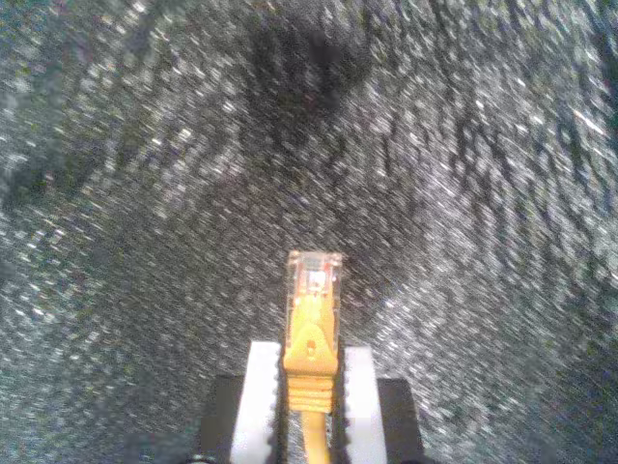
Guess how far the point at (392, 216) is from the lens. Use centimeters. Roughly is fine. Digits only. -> 35
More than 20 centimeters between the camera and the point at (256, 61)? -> Yep.
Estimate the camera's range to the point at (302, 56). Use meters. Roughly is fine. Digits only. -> 0.34
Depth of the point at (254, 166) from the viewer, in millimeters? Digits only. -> 345
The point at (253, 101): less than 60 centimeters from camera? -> Yep.
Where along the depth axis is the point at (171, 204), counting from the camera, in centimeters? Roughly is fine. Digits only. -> 35
